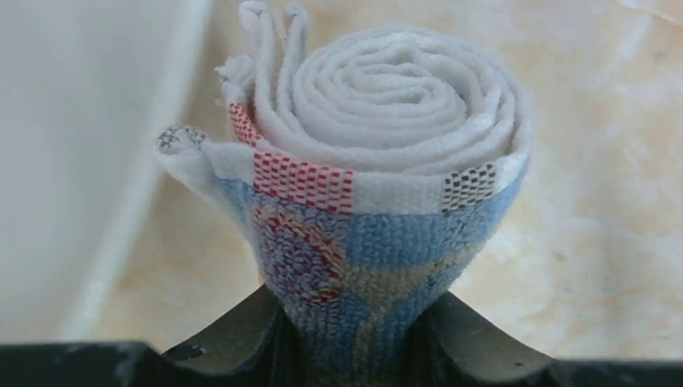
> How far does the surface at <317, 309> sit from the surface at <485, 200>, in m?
0.037
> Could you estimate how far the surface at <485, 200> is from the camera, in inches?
3.2
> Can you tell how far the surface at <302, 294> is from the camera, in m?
0.092
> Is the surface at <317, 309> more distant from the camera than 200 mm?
no
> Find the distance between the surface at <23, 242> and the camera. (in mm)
239
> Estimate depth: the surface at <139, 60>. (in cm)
22.6
